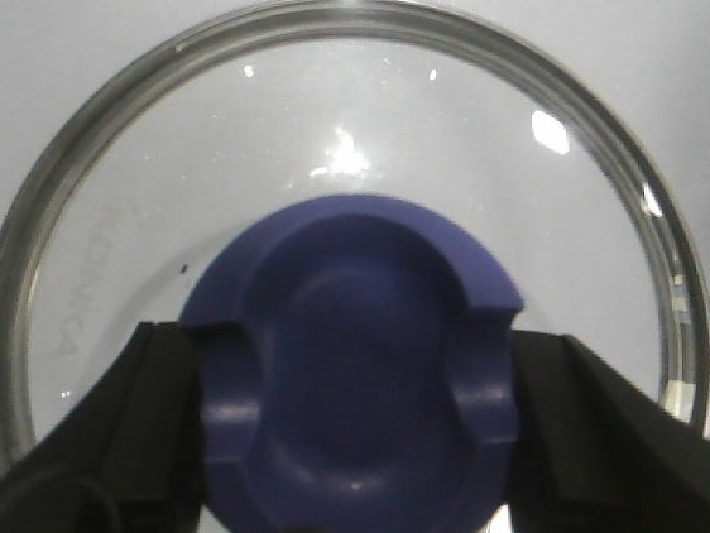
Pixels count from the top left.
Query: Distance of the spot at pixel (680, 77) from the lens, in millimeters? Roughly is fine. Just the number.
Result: 224
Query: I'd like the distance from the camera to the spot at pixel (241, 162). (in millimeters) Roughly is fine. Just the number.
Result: 214
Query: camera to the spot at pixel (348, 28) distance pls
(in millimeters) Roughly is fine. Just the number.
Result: 174
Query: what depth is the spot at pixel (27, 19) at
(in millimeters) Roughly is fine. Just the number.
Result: 217
